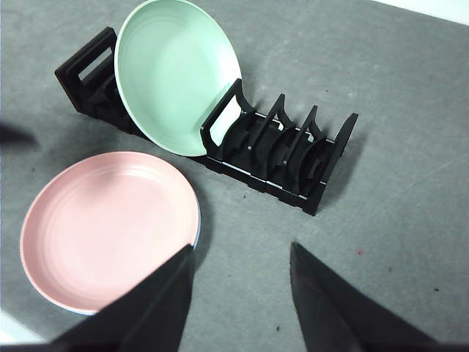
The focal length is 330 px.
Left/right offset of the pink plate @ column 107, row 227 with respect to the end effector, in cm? left by 16.7 cm
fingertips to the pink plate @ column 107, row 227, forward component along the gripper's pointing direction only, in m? about 0.260 m
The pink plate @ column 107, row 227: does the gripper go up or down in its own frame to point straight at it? down
